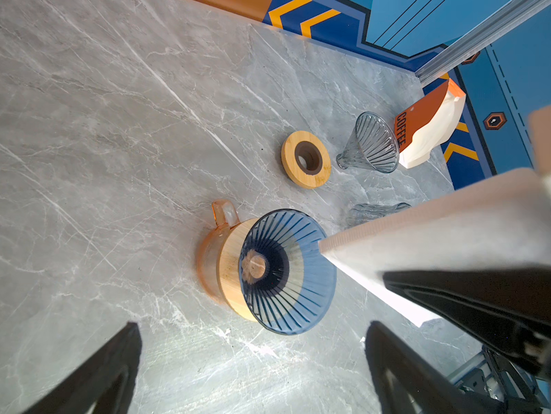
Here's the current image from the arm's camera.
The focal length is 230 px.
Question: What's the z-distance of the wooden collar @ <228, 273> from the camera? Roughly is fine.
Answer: 0.22 meters.

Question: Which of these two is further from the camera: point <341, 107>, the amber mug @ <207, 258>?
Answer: Point <341, 107>.

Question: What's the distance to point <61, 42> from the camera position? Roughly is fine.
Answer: 0.27 meters.

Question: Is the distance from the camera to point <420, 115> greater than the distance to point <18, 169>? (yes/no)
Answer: Yes.

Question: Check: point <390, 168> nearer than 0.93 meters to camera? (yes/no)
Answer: Yes.

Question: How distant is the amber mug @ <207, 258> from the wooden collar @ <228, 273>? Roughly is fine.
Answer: 0.08 meters.

